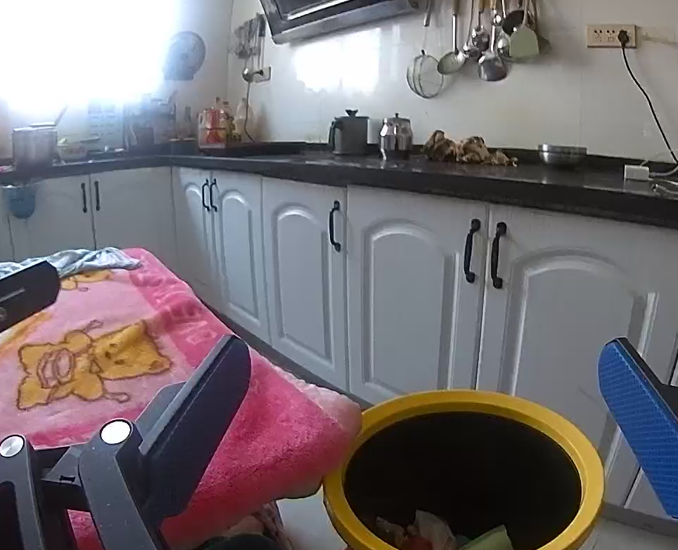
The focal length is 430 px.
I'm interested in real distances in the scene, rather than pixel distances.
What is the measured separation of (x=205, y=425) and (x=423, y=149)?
1348 mm

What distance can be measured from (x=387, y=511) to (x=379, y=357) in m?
0.616

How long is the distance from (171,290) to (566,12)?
129.0 cm

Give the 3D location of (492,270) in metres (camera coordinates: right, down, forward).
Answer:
(0.282, -0.006, 0.763)

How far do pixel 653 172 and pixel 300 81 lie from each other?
1666 millimetres

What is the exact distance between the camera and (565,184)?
0.627 metres

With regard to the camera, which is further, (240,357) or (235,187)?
(235,187)

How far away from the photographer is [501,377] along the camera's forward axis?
83.0 cm

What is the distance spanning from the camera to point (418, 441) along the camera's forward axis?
49.5 cm

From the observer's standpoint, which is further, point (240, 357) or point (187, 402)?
point (240, 357)

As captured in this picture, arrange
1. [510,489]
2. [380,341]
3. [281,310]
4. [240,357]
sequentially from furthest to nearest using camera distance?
[281,310]
[380,341]
[510,489]
[240,357]

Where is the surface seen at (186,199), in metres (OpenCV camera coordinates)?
(-0.698, -0.318, 1.840)

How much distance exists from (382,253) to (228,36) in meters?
2.200

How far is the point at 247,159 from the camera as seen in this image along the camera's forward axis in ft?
4.415

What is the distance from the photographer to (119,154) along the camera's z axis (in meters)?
1.926

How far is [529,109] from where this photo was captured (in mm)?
1172

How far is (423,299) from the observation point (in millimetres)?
941

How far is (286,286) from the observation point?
1352 mm

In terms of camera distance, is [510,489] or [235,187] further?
[235,187]

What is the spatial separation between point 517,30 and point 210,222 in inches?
52.16

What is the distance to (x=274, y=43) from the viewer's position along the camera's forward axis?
6.850ft

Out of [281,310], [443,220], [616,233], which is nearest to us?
[616,233]

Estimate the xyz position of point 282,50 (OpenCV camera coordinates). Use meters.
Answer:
(-0.341, -1.158, 2.041)
